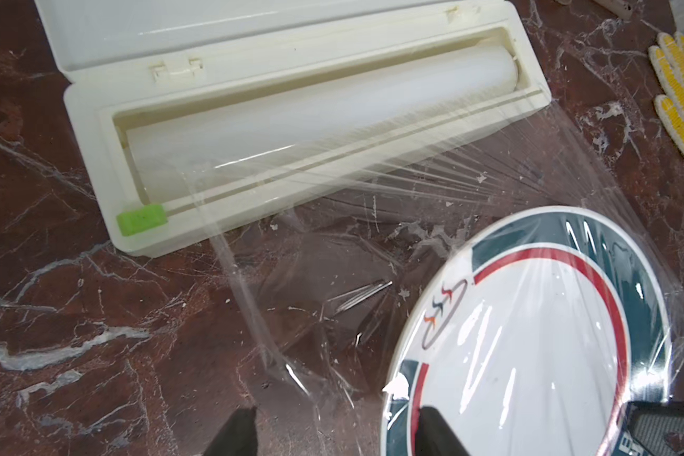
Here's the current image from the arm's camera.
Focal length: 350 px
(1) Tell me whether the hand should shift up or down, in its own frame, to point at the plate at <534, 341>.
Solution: down
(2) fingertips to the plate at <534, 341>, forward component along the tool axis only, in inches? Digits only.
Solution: 2.7
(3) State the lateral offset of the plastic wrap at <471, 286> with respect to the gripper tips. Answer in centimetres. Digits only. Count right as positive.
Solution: +5.8
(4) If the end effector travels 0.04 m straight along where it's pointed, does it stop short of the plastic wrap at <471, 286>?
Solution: yep
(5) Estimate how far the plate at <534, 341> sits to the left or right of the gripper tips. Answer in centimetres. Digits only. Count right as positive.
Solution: +9.8
